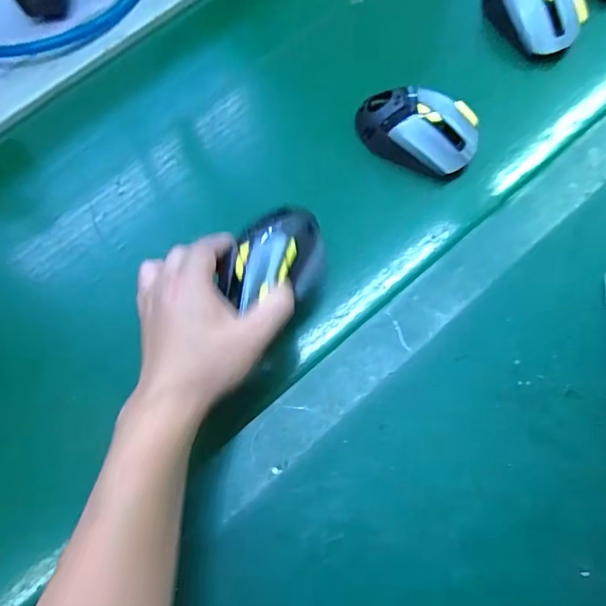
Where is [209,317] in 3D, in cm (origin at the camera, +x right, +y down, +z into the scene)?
(-6.1, 1.3, 30.0)

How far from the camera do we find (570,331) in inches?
14.42

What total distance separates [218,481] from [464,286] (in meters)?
0.266

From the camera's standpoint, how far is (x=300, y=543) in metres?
0.316

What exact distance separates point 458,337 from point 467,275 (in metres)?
0.060

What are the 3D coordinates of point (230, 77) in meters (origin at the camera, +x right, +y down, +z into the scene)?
(-0.092, -0.285, 0.658)

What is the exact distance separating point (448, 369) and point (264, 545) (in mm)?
204

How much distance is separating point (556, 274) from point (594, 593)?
26.0cm

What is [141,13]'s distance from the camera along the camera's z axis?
1.828 feet

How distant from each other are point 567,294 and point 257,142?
0.508 metres

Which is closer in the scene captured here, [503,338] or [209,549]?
[209,549]

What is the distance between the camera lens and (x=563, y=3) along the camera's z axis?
0.483m

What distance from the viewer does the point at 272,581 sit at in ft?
1.003

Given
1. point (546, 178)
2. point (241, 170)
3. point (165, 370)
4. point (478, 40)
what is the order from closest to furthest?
1. point (165, 370)
2. point (546, 178)
3. point (478, 40)
4. point (241, 170)

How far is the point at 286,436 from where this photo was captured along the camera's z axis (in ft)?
1.142

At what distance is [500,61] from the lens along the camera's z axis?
0.508 meters

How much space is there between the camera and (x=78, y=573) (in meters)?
0.238

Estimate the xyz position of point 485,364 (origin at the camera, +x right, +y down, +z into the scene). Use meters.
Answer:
(0.153, 0.055, 0.361)

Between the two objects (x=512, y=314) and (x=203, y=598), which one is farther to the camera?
(x=512, y=314)

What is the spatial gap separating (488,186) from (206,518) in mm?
392

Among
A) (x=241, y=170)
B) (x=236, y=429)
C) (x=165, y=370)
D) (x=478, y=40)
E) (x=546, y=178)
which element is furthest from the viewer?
(x=241, y=170)

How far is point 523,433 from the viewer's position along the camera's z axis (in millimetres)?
334

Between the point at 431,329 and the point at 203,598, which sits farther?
the point at 431,329
